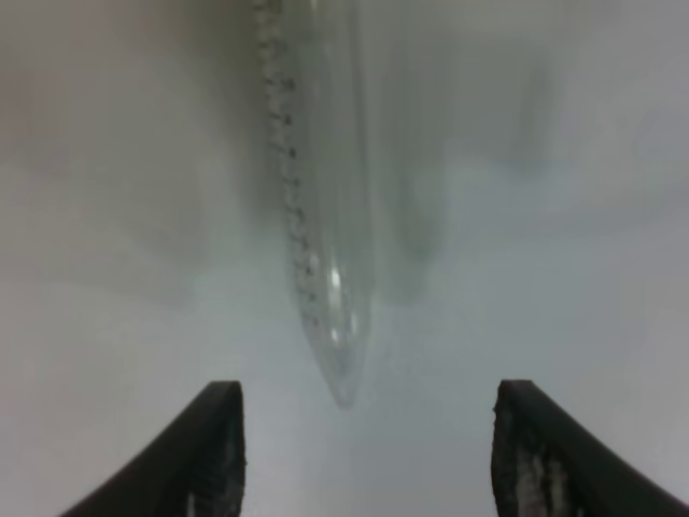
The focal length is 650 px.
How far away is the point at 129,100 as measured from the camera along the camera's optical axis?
135 millimetres

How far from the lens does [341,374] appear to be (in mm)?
165

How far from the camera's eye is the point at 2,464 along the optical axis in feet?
0.557

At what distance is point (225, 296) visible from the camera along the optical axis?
6.07 inches

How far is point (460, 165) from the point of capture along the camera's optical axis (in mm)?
145

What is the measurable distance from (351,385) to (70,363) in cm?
6.8

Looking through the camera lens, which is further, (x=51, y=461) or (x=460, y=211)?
(x=51, y=461)

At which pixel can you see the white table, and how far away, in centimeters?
(560, 270), 15.7 centimeters

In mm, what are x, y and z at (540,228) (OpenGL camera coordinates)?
(45, 7, -152)

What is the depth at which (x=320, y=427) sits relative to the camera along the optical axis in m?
0.171

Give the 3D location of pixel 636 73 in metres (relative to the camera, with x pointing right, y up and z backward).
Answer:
(0.061, 0.039, -0.139)

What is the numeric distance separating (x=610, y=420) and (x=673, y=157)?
0.236 ft

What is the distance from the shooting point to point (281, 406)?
168 millimetres

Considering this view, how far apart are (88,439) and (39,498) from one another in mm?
24

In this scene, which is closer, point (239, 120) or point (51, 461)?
point (239, 120)

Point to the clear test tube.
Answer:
(323,214)

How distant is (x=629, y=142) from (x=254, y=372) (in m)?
0.102

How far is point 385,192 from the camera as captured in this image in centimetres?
14.6
